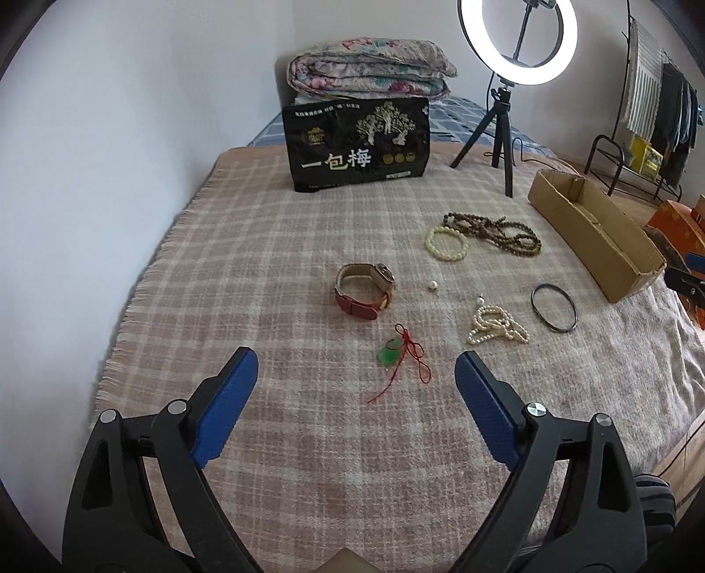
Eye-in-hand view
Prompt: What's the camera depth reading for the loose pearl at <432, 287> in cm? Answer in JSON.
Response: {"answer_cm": 28.0}

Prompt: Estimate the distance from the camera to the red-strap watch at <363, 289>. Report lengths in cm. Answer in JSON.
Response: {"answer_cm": 28.3}

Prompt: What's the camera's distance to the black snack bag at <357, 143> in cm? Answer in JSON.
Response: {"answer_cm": 39.5}

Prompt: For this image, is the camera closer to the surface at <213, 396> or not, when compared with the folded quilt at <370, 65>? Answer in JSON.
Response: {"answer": true}

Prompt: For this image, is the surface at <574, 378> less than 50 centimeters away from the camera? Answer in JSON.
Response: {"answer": true}

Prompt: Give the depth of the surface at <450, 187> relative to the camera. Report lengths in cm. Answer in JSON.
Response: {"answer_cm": 43.0}

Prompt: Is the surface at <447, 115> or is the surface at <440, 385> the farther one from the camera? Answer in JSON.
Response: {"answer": "surface at <447, 115>"}

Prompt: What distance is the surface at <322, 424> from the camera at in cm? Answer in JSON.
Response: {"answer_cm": 19.3}

